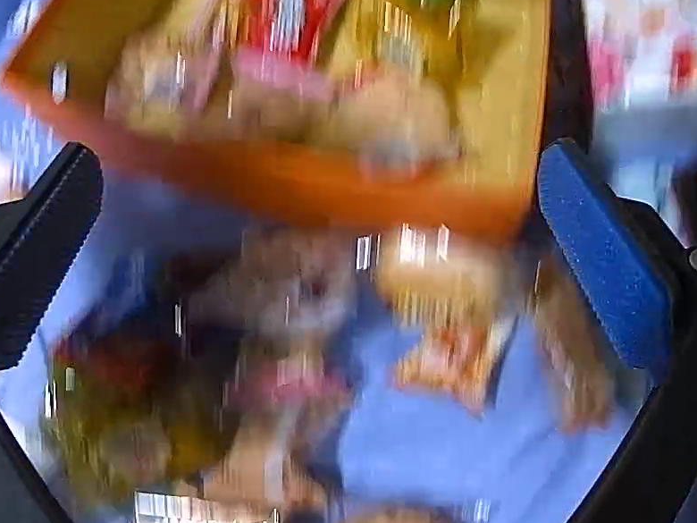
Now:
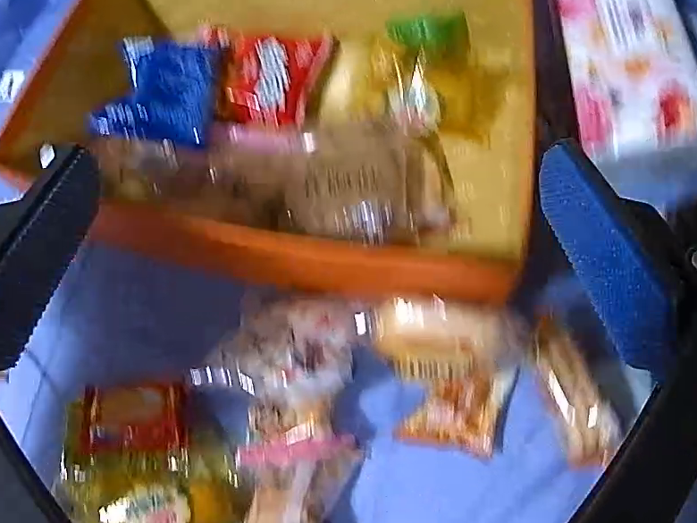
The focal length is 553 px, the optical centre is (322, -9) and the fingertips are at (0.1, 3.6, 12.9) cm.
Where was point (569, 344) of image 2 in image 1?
[570, 297]
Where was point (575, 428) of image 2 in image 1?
[569, 390]
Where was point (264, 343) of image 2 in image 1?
[263, 274]
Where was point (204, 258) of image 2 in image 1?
[211, 186]
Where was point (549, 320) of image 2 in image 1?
[550, 271]
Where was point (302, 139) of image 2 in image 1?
[315, 73]
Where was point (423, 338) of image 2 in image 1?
[422, 277]
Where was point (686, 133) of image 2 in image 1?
out of view
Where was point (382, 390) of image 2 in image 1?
[377, 329]
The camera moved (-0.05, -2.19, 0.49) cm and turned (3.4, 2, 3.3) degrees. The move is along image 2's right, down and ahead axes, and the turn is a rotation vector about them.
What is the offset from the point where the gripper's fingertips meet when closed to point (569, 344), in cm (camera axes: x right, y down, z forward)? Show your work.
Same point in image 1: (570, 297)
Lens distortion: too large to triangulate
Depth by eye: about 23.2 cm
Right of the camera: about 13.4 cm
Down from the camera: about 19.1 cm
Offset = (right, down, depth) - fingertips = (13.4, 19.1, 23.2) - (0.1, 3.6, 12.9) = (13.3, 15.5, 10.3) cm
Would closing now pinch that exact spot? no
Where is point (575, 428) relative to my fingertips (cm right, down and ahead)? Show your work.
Same point in image 1: (569, 390)
Lens distortion: too large to triangulate
Depth by eye: about 19.6 cm
Right of the camera: about 13.1 cm
Down from the camera: about 22.7 cm
Offset = (right, down, depth) - fingertips = (13.1, 22.7, 19.6) - (0.1, 3.6, 12.9) = (13.0, 19.1, 6.7) cm
Would closing now pinch that exact spot? no
